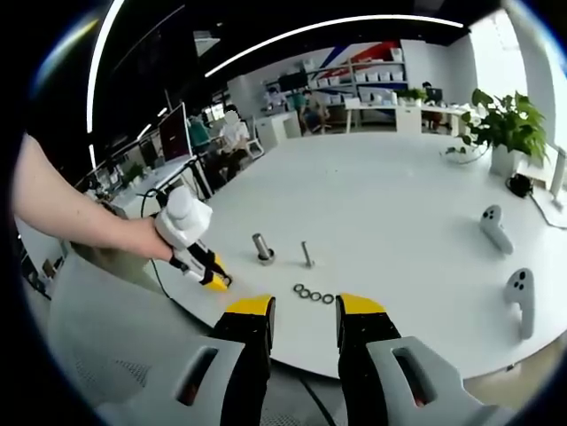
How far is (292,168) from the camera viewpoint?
77.1 cm

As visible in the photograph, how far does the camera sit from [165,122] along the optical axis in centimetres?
68.2

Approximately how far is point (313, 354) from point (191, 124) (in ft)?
7.510

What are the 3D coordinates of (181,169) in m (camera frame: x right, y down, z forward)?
(-0.465, -0.175, 0.627)

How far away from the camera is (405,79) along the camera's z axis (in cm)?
323.8

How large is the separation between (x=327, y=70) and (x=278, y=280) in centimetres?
563.7

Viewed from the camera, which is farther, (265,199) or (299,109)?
(299,109)

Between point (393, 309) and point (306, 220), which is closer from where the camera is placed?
point (393, 309)

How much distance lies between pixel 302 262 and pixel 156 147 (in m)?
4.864

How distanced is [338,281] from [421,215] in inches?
9.96

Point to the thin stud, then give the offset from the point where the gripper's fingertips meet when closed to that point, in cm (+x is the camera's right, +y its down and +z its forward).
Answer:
(308, 260), offset (0.7, 2.9, 20.0)

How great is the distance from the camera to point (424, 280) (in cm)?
24.3

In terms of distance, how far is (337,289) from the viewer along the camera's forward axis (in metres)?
0.284

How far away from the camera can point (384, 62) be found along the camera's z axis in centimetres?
324.3

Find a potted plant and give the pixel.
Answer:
[505,124]

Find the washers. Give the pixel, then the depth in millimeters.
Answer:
[314, 295], 285 millimeters

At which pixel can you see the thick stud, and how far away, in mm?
[263, 248], 346 mm

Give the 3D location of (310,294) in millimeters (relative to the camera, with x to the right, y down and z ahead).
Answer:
(20, 132, 287)

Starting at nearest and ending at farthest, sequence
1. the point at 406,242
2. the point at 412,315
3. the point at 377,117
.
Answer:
1. the point at 412,315
2. the point at 406,242
3. the point at 377,117

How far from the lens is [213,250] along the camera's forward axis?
437 mm

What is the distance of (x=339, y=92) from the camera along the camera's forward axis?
4334mm
